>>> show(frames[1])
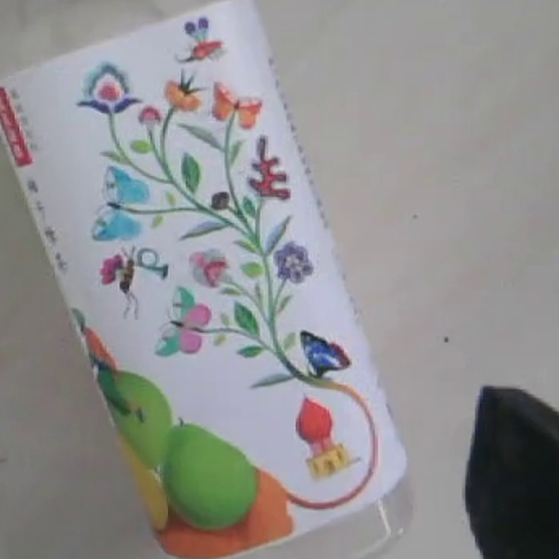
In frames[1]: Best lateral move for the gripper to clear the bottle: right.
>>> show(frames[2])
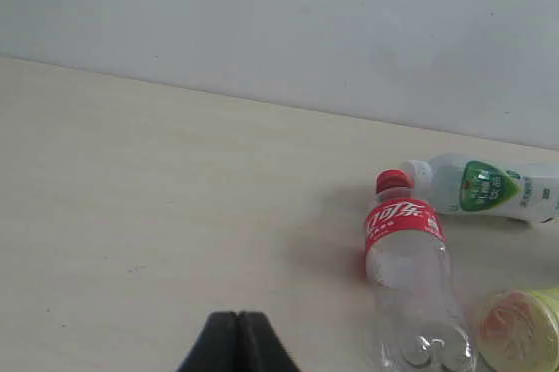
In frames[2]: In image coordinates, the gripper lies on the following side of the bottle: left.
